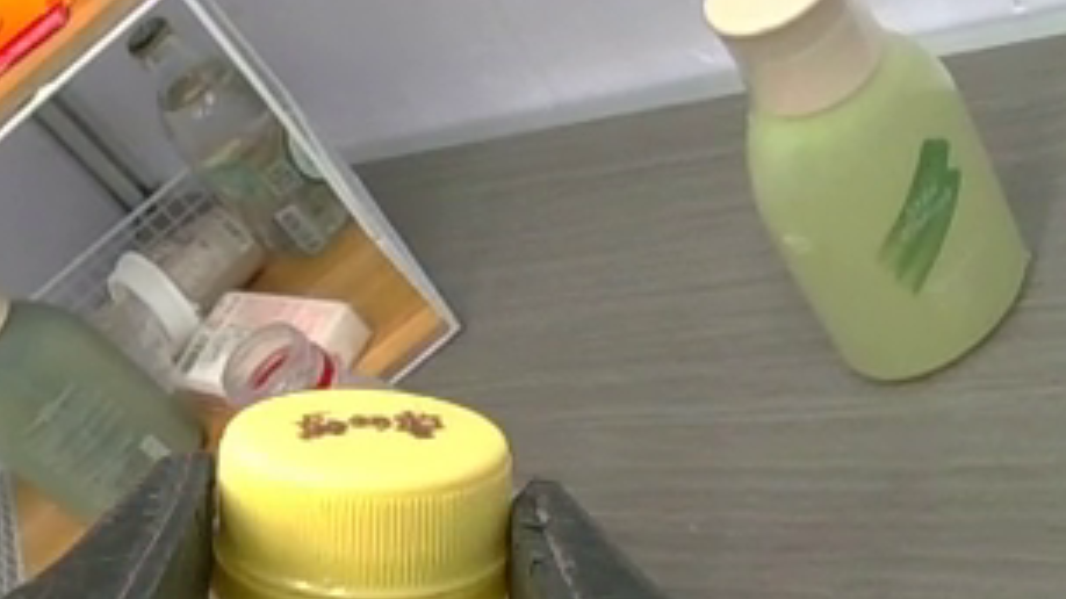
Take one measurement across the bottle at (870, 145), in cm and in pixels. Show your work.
Actual size ≈ 8.1 cm
Opposite edges: (756, 200), (964, 101)
Size in pixels = √((964 - 756)² + (200 - 101)²) = 230 px
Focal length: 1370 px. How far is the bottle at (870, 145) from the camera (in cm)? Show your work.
Distance from the camera = focal length × actual size / size in pixels = 1370 × 8.1 / 230 = 48.2 cm
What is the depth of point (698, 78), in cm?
76.5
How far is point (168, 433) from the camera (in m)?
0.746
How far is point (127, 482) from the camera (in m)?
0.733
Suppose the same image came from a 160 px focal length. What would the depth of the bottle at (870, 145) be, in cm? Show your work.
Distance from the camera = focal length × actual size / size in pixels = 160 × 8.1 / 230 = 5.6 cm
